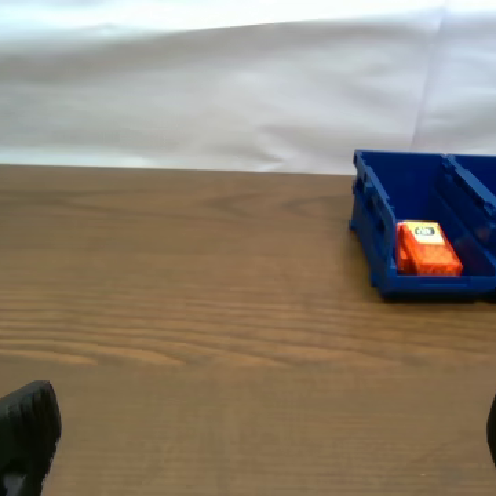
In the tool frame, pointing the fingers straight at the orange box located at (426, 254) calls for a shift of 118 millimetres right and 97 millimetres down.
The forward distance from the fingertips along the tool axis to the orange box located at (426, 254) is 270 millimetres.
